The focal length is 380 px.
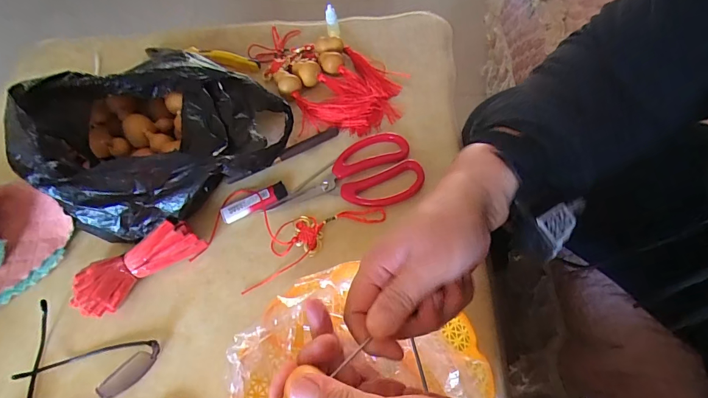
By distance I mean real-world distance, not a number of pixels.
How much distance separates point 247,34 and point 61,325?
0.489 m

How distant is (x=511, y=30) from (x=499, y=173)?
72.7 cm

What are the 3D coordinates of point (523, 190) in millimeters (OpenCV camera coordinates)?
(129, -6, 293)

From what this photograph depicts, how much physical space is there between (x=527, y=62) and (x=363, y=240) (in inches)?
22.40

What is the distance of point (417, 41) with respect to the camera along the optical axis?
0.592m

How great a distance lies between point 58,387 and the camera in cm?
38.5

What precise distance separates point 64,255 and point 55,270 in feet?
0.061

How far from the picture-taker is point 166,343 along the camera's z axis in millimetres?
389

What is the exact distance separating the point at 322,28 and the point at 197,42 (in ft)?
0.750

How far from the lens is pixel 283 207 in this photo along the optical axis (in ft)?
1.492

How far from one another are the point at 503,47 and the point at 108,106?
2.795 ft

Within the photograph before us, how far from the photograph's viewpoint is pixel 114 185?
0.396 metres

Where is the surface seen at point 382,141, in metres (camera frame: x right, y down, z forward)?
(0.037, -0.073, 0.489)

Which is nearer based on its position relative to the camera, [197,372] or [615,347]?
[197,372]

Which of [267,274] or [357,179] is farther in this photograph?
[357,179]

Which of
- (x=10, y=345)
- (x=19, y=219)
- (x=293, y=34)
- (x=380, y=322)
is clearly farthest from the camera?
(x=293, y=34)

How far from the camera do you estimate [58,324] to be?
0.410 metres

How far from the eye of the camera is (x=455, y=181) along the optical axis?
0.278 metres

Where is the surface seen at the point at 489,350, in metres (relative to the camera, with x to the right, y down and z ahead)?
(0.127, 0.142, 0.359)

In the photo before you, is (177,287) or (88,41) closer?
(177,287)

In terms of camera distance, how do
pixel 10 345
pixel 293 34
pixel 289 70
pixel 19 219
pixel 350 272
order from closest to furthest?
pixel 350 272 < pixel 10 345 < pixel 19 219 < pixel 289 70 < pixel 293 34

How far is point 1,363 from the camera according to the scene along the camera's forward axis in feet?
1.305

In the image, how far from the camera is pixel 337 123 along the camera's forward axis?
20.27 inches
